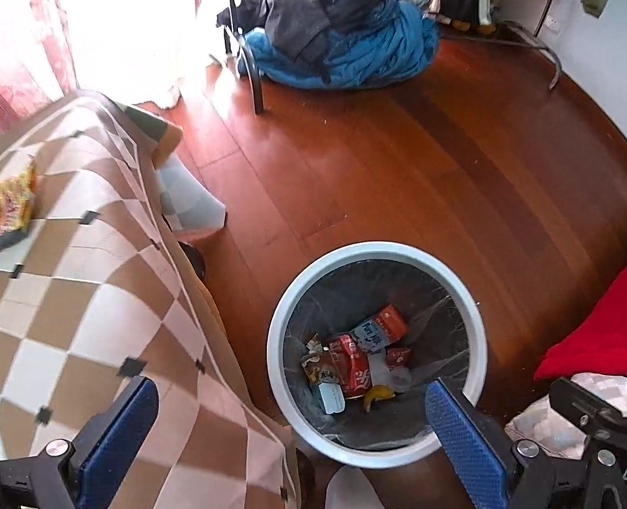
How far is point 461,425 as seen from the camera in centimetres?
7.8

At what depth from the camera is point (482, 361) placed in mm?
316

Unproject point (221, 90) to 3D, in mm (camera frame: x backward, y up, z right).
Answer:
(-908, 524, -276)

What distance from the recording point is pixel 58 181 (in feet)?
0.698

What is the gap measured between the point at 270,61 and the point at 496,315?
82.4 cm

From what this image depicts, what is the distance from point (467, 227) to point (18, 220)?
79.2 centimetres

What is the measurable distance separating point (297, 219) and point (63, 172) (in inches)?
20.38

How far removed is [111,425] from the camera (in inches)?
2.64

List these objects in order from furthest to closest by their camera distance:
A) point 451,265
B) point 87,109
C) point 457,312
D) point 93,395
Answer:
point 451,265, point 457,312, point 87,109, point 93,395

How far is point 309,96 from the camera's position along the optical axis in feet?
2.898

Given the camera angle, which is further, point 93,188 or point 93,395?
point 93,188

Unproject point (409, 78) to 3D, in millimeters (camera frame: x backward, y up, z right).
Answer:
(-951, 595, 329)

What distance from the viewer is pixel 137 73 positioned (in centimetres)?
74.5

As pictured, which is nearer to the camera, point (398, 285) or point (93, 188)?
point (93, 188)

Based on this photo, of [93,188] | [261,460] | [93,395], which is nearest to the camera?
[93,395]

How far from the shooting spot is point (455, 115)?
2.882 feet

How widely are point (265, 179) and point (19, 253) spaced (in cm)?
60.0

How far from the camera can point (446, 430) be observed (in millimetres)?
87

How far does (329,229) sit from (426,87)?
0.657 m

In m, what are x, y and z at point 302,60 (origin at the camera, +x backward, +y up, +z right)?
(-0.721, 0.490, -0.020)

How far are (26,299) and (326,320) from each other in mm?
388

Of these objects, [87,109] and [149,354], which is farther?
[87,109]

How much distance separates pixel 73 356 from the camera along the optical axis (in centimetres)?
15.4
